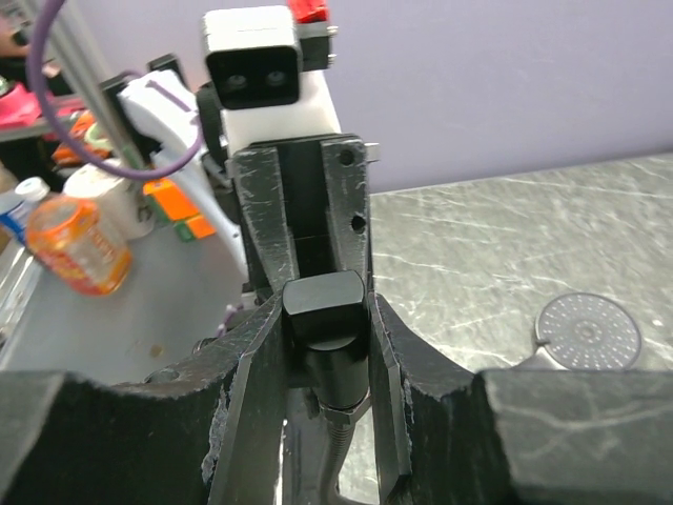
depth order pixel (255, 150) vs pixel (373, 128) - farther: Pixel (373, 128)
range to pixel (563, 164): 31.2 in
pixel (276, 154) z distance from camera: 7.7 in
front-most of pixel (252, 152), pixel (313, 462): Pixel (252, 152)
